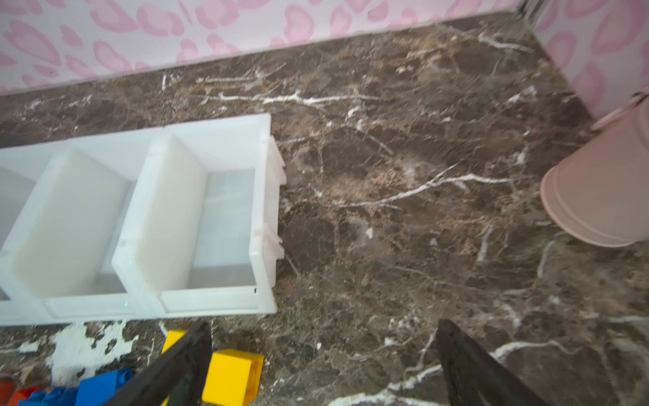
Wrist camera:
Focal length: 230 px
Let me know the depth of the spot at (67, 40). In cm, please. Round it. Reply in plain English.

The spot at (67, 40) lies at roughly 42 cm from the camera.

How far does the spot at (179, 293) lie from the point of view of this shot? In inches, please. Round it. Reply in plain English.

The camera is separated from the spot at (179, 293) by 8 in.

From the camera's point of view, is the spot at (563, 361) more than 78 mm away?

Yep.

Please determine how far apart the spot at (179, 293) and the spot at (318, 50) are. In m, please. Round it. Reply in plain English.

Measured point to point, the spot at (179, 293) and the spot at (318, 50) are 0.40 m apart.

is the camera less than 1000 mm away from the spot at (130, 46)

Yep.

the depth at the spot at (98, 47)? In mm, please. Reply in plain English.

Relative to the camera, the spot at (98, 47) sits at a depth of 436 mm.

